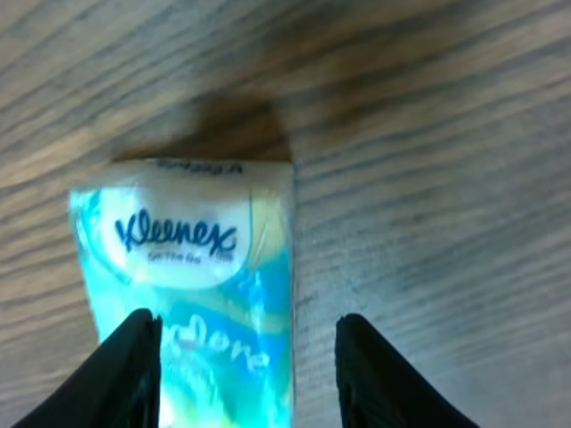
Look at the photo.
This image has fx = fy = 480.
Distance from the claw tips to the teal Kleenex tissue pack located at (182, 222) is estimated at 29 millimeters.
